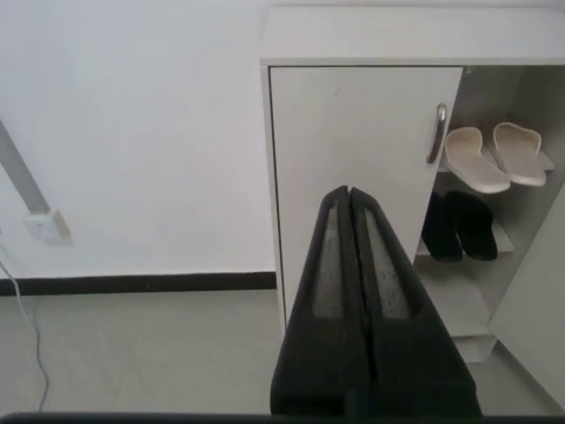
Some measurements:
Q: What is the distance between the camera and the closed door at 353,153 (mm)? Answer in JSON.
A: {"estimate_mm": 526}
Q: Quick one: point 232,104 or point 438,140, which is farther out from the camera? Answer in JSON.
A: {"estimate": "point 232,104"}
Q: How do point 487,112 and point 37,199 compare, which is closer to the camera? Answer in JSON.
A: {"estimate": "point 487,112"}
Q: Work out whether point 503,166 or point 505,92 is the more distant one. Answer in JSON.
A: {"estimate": "point 505,92"}
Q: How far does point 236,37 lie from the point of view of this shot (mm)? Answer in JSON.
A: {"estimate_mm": 701}
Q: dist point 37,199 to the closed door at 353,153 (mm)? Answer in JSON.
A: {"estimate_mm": 771}
